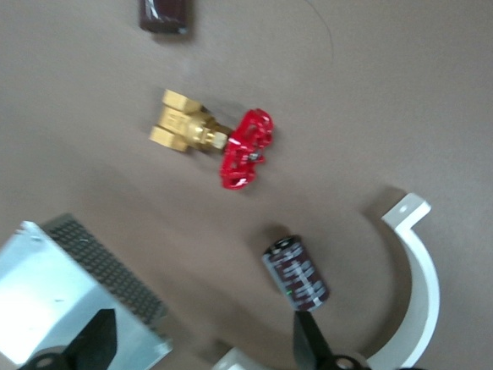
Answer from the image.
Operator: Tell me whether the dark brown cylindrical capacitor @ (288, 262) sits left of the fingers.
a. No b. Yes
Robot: a.
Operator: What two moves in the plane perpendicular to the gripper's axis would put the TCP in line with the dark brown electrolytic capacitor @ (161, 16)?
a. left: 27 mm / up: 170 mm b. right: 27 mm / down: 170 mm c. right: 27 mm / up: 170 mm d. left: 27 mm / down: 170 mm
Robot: a.
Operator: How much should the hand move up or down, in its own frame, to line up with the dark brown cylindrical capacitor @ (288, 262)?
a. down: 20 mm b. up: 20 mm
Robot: b.
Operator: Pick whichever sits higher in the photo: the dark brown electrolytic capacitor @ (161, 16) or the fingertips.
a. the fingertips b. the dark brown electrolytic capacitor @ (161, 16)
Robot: b.
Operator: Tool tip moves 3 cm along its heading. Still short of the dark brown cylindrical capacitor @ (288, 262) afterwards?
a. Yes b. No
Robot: a.
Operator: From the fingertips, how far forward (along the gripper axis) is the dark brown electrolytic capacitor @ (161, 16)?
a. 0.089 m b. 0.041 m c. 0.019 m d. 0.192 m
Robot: b.
